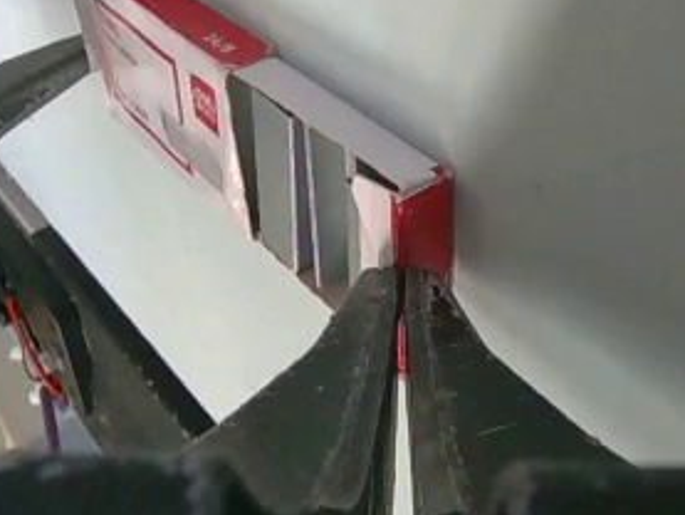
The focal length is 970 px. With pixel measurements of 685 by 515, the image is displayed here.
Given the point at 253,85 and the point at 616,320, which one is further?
the point at 253,85

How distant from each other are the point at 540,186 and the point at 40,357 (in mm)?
384

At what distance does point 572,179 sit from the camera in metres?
0.117

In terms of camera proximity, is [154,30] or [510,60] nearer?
[510,60]

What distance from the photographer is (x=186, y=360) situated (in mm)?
308

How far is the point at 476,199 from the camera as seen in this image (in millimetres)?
136

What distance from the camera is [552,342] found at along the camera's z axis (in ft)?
0.443

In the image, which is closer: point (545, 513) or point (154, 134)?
point (545, 513)

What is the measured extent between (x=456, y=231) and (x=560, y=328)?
0.071ft

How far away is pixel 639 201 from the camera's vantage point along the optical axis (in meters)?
0.109

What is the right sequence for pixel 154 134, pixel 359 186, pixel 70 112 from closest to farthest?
pixel 359 186
pixel 154 134
pixel 70 112

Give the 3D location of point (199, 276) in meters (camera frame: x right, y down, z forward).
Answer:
(-0.038, 0.005, 0.261)

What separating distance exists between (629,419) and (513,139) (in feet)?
0.132

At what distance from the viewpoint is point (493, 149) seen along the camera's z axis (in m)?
0.128

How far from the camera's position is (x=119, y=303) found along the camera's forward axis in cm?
35.4

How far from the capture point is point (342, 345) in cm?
10.7

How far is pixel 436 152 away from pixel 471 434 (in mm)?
64

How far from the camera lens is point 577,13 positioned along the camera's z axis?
104 millimetres

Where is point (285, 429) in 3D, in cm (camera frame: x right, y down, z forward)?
(-0.5, 1.5, 8.6)

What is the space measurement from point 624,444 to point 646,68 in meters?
0.056

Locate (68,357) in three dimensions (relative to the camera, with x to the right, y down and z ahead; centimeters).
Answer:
(-11.5, 4.1, 42.0)

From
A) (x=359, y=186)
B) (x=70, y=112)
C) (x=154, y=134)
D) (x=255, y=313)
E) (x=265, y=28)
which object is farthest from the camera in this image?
(x=70, y=112)
